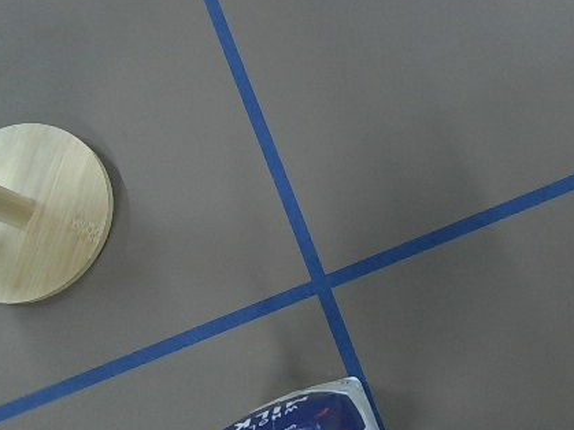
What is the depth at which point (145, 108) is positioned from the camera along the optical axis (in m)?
0.47

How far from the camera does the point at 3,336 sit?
1.493 ft

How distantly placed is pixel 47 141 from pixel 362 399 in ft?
0.93

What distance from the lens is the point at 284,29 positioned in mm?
472

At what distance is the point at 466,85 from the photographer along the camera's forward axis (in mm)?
444

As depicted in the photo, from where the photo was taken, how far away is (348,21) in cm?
46.7

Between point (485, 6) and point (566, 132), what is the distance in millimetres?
110

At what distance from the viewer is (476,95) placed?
0.44 metres

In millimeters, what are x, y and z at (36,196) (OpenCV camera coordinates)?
(-174, -13, 459)

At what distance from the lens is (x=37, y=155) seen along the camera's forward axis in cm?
46.5

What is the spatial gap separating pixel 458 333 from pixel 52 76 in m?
0.35

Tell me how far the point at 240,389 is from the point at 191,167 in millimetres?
157

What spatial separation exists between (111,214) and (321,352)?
175 millimetres

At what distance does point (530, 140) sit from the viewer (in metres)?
0.43

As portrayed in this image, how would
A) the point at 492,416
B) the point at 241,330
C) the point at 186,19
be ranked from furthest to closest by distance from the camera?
1. the point at 186,19
2. the point at 241,330
3. the point at 492,416

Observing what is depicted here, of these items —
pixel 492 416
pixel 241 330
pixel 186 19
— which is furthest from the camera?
pixel 186 19

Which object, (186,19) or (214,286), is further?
(186,19)

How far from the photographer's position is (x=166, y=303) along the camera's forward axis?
44.3 centimetres

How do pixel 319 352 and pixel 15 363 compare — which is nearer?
pixel 319 352

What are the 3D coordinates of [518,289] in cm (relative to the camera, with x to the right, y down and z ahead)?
(15.3, 4.9, 41.2)

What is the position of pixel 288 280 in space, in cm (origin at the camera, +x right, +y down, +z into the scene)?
(0.1, 4.4, 43.5)

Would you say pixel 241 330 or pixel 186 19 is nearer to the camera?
pixel 241 330

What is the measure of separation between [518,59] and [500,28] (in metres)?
0.03
